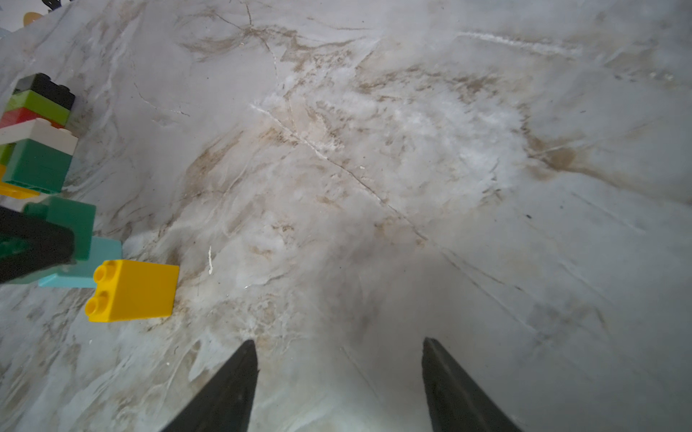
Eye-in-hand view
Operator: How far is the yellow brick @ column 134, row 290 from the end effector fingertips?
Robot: About 5.1 in
